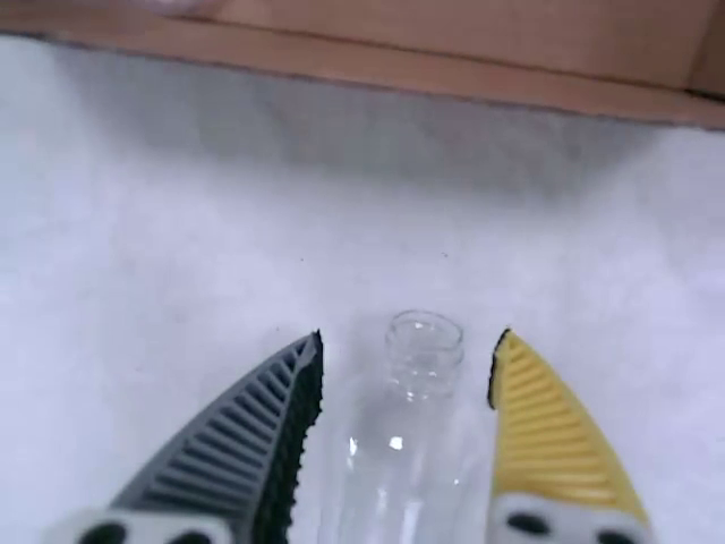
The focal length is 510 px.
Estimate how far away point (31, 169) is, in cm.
13.1
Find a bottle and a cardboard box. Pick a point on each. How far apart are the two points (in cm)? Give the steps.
Bottle: pixel (401, 456), depth ≈ 16.5 cm
Cardboard box: pixel (630, 59), depth ≈ 11.6 cm
Offset across the image ≈ 11.7 cm
Depth offset = 16.5 - 11.6 = 4.9 cm
Distance = √(offset across the image² + depth offset²) = √(11.7² + 4.9²) = 12.7 cm
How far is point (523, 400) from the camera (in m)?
0.105
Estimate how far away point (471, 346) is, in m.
0.148
